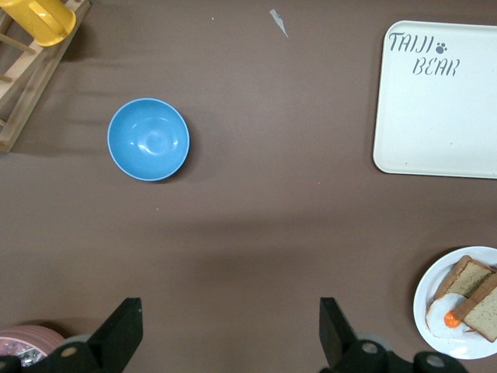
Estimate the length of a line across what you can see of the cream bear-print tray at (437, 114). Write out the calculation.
Real size ≈ 26.7 cm
Edges: (434, 174), (442, 23)
Size in pixels = sqrt((442 - 434)^2 + (174 - 23)^2) = 151 px
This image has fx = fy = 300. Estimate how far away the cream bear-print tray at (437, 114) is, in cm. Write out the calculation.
Depth = focal length * real size / size in pixels = 300 * 26.7 / 151 = 53.0 cm
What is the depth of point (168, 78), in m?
0.533
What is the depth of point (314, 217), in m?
0.561
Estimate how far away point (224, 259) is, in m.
0.567
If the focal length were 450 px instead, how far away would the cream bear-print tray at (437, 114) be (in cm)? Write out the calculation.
Depth = focal length * real size / size in pixels = 450 * 26.7 / 151 = 79.6 cm
